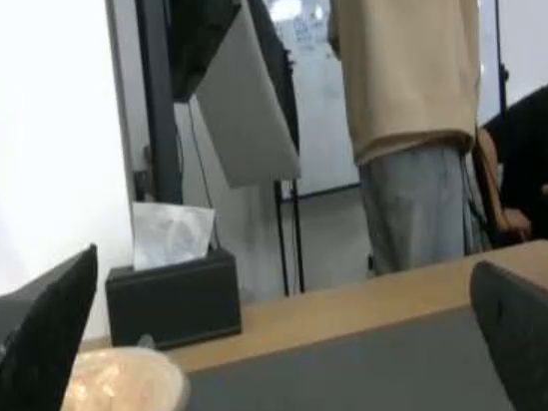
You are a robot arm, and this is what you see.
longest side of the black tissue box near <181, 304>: 7.7 in
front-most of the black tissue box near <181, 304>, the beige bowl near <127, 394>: The beige bowl
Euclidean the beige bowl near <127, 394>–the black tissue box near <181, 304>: 11.0 in
